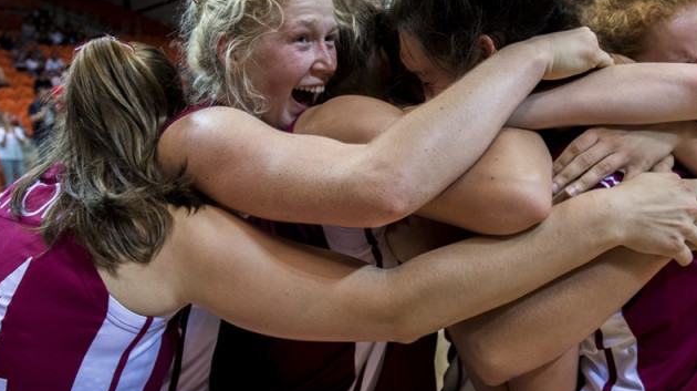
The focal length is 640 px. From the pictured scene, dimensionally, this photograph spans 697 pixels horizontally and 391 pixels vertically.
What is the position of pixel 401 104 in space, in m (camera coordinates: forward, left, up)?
(1.57, -0.13, 0.22)

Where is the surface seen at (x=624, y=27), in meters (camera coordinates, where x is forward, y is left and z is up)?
(1.34, -0.59, 0.36)

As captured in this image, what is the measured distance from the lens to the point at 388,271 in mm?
1148

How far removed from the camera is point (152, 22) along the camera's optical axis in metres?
15.8

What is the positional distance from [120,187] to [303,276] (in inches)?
15.0

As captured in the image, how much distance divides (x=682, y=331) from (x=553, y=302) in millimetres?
251

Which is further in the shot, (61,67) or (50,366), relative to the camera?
(61,67)

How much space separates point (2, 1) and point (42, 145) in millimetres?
15457

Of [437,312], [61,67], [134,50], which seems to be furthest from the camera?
[61,67]

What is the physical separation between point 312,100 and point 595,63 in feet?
2.19

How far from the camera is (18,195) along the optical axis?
52.8 inches

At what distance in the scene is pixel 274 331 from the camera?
115 centimetres

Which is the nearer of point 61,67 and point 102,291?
point 102,291

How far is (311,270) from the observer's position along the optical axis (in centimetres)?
116

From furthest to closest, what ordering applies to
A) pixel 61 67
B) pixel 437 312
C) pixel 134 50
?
pixel 61 67 > pixel 134 50 > pixel 437 312

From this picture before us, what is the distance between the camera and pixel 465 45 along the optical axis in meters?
1.22

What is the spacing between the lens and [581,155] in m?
1.15

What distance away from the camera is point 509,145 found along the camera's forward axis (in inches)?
43.3

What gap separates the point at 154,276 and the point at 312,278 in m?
0.28

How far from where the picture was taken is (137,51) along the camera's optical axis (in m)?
1.37

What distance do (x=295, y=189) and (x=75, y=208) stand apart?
429 mm

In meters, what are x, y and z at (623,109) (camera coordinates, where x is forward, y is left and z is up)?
(1.12, -0.49, 0.15)
